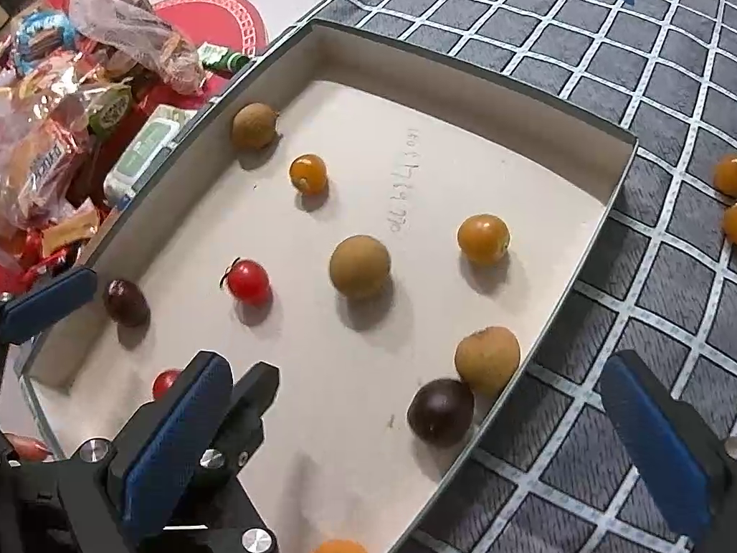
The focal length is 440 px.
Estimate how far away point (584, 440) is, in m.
0.156
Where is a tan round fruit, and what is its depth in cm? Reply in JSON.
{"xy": [487, 356], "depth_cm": 15.6}
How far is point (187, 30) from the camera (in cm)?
69.3
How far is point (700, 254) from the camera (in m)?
0.182
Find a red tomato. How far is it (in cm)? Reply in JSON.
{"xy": [248, 282], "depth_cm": 19.1}
